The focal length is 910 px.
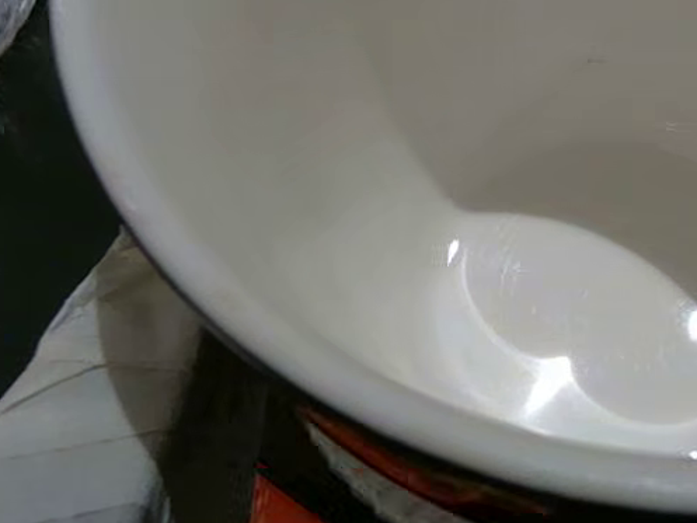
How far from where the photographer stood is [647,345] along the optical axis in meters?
0.13

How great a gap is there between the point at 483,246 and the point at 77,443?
0.08m

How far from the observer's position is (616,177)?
13.4 cm

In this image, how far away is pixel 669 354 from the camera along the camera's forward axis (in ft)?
0.42

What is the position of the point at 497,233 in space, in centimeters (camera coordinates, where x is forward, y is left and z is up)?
(13.7, -2.3, 0.4)

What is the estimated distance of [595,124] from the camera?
0.434 feet

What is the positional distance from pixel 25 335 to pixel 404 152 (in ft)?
0.31

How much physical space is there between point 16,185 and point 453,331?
0.11 meters

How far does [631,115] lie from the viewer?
0.430ft

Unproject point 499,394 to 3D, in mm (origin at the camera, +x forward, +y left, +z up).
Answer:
(130, -22, -19)

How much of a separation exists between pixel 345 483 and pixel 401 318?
1.57 inches

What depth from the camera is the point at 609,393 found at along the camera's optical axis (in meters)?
0.13

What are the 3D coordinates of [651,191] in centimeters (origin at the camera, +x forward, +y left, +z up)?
(13.3, -4.6, 1.1)

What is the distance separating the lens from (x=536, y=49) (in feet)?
0.40

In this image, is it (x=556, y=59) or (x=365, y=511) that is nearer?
(x=556, y=59)

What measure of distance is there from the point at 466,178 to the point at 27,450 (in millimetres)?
77

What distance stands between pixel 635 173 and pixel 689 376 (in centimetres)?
3.2

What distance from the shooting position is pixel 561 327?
0.436ft

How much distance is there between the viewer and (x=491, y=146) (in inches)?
5.22
